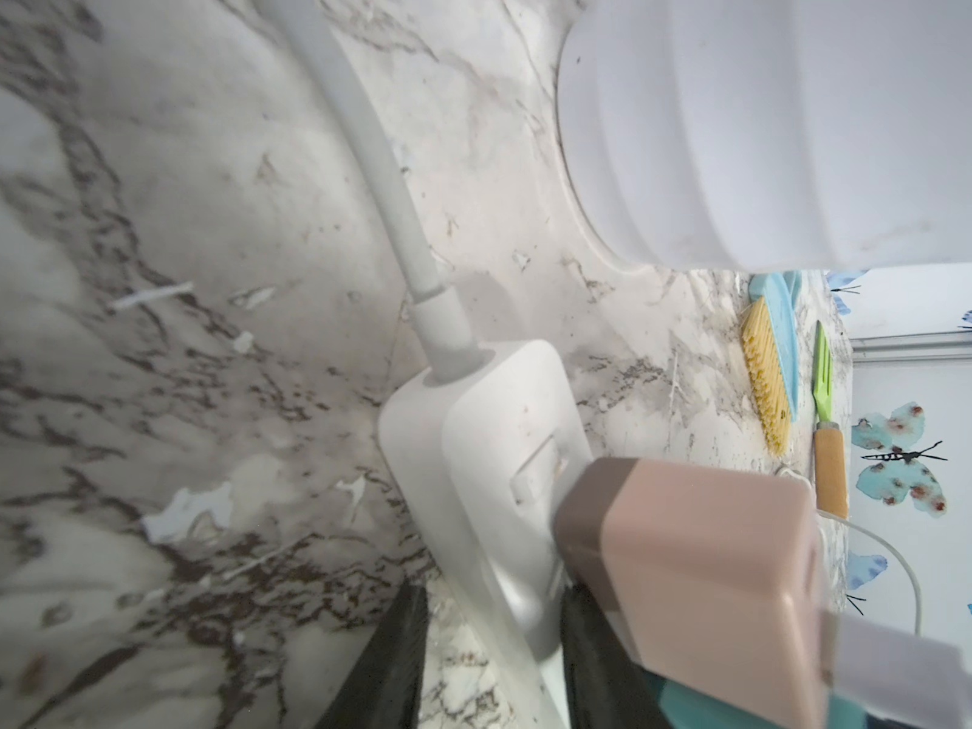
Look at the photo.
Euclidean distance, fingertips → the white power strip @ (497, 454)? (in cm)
4.1
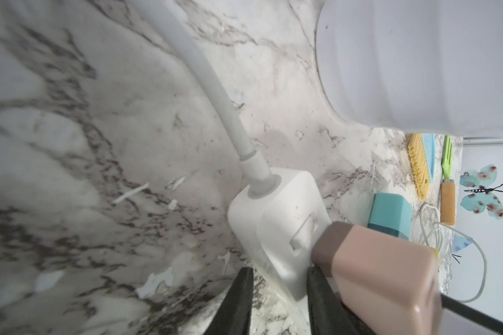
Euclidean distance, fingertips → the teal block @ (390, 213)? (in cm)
14.0
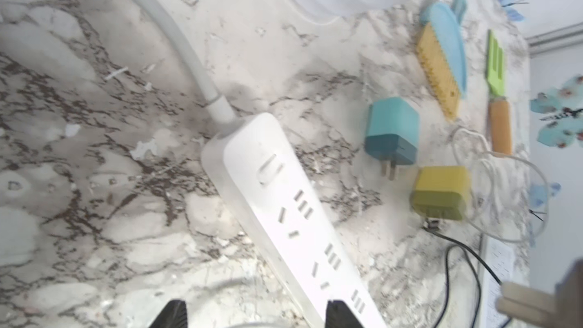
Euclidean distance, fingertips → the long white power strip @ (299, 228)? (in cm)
7.0
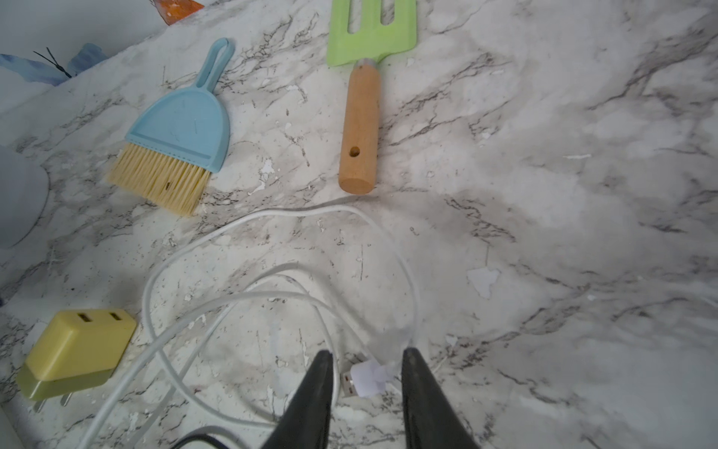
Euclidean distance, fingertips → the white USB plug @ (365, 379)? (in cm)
4.7
